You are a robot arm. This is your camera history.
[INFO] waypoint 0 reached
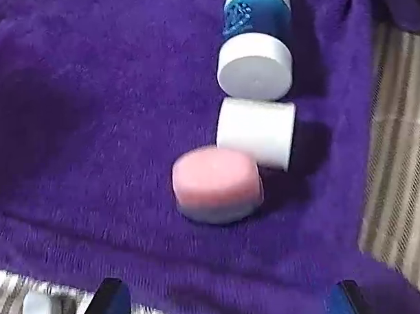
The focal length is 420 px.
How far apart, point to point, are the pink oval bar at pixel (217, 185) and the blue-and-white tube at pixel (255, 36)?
0.078 m

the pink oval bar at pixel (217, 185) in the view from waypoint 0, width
0.033 m

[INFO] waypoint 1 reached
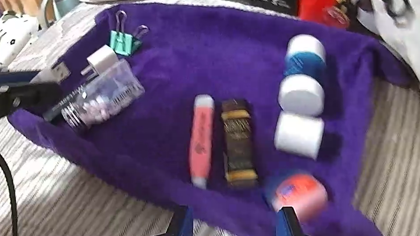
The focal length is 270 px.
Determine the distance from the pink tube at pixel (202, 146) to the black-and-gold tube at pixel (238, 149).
0.027 m

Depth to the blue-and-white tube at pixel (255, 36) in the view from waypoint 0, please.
0.189 m

